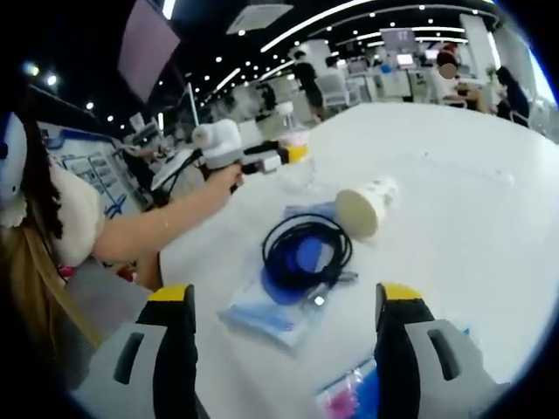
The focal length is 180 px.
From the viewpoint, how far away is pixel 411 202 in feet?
0.790

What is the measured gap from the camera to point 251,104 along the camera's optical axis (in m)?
4.385

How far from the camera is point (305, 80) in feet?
9.095

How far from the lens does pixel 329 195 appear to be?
336 mm

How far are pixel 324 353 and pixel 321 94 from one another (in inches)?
119.63

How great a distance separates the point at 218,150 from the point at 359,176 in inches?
10.46

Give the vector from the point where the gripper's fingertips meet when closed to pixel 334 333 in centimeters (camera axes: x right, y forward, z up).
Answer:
(4.0, 2.4, -7.4)

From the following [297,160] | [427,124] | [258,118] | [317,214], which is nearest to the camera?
[317,214]

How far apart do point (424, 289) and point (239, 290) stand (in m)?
0.228

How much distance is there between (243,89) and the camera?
4145 mm

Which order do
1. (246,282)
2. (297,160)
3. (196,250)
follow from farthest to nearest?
1. (196,250)
2. (297,160)
3. (246,282)

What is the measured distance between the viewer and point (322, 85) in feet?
7.665

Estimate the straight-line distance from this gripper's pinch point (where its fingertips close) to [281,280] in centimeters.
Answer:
9.3

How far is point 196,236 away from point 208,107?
4961mm

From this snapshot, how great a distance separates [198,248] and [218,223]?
7.6 centimetres

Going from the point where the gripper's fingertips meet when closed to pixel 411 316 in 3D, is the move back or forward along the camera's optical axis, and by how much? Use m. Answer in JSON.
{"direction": "back", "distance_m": 0.066}

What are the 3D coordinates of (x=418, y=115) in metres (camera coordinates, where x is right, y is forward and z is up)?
(0.519, 0.506, 0.347)

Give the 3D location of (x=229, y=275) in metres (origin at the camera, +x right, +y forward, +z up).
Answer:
(-0.086, 0.270, -0.110)

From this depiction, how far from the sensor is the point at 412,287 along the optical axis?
0.491 ft

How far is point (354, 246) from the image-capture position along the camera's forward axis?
0.228m

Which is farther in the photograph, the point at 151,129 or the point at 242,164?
the point at 151,129

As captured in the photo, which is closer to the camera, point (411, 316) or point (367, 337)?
point (411, 316)

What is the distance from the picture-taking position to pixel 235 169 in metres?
0.283

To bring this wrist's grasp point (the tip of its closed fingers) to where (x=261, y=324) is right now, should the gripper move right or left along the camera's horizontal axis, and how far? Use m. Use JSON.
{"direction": "left", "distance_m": 0.034}

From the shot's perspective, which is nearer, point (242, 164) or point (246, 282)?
point (246, 282)

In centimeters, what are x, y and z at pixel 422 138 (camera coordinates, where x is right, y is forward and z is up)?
(37.4, 37.2, 18.3)

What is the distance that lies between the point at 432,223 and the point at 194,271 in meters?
0.403
